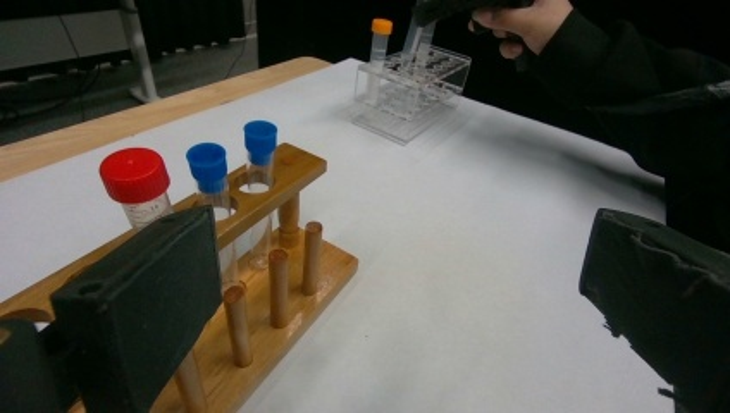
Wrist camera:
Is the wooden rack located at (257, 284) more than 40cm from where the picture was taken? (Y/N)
N
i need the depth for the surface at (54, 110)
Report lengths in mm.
Roughly 1557mm from the viewpoint.
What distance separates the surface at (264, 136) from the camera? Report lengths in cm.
The camera is 18.3cm from the surface at (264, 136).
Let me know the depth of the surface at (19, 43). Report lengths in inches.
That's 51.0in.
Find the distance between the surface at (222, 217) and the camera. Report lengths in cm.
Estimated at 18.7cm.
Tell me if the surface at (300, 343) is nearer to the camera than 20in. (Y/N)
Y
